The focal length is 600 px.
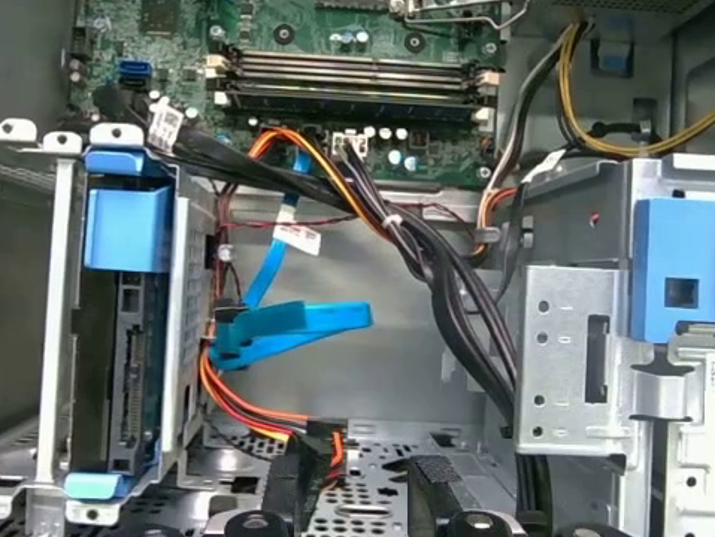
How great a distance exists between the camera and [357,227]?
357 mm

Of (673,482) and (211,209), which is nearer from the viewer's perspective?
(673,482)

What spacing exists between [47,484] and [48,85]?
20.6 centimetres

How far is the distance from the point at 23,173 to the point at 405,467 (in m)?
0.228

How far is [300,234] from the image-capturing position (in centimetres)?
29.0

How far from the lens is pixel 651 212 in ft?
0.620

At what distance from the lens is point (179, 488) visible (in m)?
0.229

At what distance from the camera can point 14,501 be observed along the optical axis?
0.186m

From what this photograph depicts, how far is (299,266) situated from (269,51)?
0.411ft

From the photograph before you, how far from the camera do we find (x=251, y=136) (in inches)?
13.02

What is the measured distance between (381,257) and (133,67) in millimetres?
178

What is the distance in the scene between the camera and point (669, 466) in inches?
7.84

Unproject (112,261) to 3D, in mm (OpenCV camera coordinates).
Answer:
(-80, -2, 188)

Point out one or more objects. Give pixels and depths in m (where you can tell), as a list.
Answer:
- disk (124,337): 0.193 m
- flat blue cable (293,328)

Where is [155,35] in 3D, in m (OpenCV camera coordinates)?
(-0.115, -0.133, 0.327)

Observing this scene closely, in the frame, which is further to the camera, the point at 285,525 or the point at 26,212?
the point at 26,212

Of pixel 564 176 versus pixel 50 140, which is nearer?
pixel 50 140

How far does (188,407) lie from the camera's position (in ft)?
0.792
